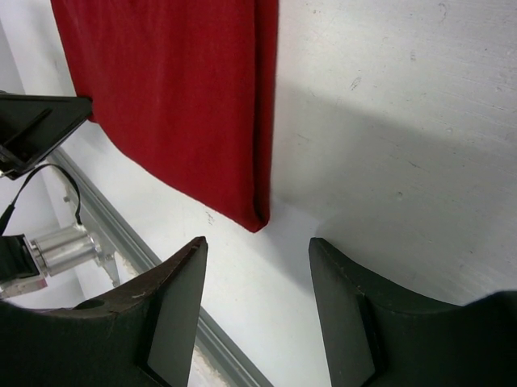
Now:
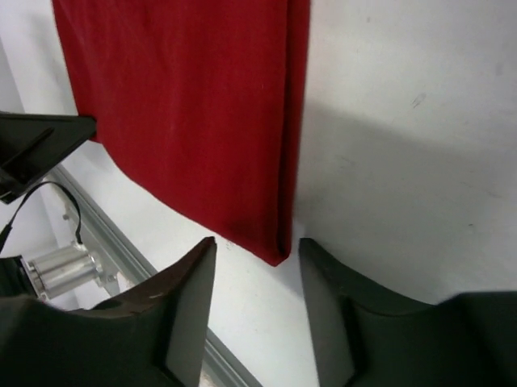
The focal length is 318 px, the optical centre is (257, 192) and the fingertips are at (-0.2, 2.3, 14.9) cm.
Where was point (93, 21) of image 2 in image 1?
[86, 2]
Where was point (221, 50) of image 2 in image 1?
[199, 24]
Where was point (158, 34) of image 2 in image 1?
[144, 11]
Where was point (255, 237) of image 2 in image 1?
[235, 204]
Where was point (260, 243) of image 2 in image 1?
[239, 209]
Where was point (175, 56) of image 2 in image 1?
[159, 32]
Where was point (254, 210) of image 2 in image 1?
[231, 177]
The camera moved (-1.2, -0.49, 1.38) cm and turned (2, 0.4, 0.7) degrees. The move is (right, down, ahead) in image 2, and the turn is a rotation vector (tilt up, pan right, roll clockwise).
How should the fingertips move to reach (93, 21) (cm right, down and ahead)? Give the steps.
Same point in image 1: (86, 2)
Lens distortion: small
Corrected for the turn = (86, 2) rotated by (-2, -0.4, -0.7) degrees = (84, 18)
Shift in x = 84 - 93 = -9 px, too small to triangulate
Estimated depth: about 19.9 cm
Right of the camera = (x - centre x) * depth / focal length = (93 - 257) * 19.9 / 318 = -10.3 cm
Down from the camera = (y - centre y) * depth / focal length = (21 - 192) * 19.9 / 318 = -10.7 cm
From the fingertips = (right, down, depth) - fingertips = (-10.3, -10.7, 19.9) - (-0.2, 2.3, 14.9) = (-10.1, -13.0, 5.0) cm
Between the fingers? no
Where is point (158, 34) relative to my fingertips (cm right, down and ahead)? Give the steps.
Same point in image 1: (144, 11)
Lens distortion: too large to triangulate
Estimated depth: about 16.0 cm
Right of the camera = (x - centre x) * depth / focal length = (158 - 257) * 16.0 / 318 = -5.0 cm
Down from the camera = (y - centre y) * depth / focal length = (34 - 192) * 16.0 / 318 = -7.9 cm
From the fingertips = (right, down, depth) - fingertips = (-5.0, -7.9, 16.0) - (-0.2, 2.3, 14.9) = (-4.8, -10.2, 1.1) cm
Between the fingers? no
